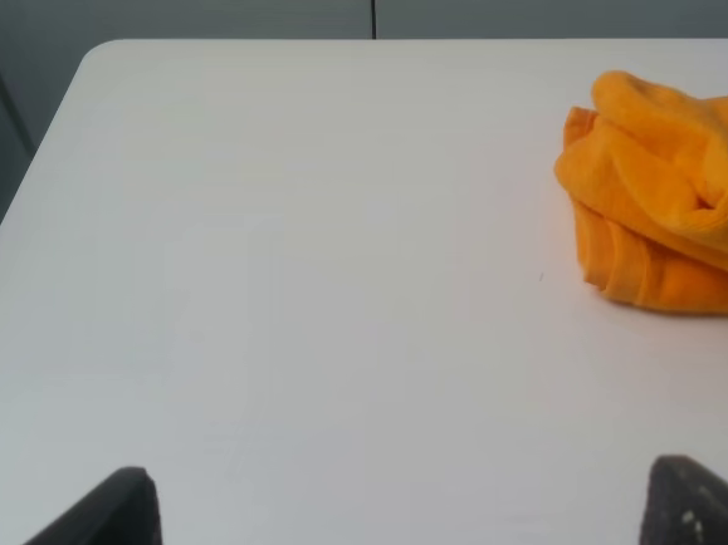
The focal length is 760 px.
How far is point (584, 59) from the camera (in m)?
0.65
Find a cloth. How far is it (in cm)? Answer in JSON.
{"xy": [661, 168], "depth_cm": 44.0}
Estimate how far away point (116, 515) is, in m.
0.10
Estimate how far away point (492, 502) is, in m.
0.40
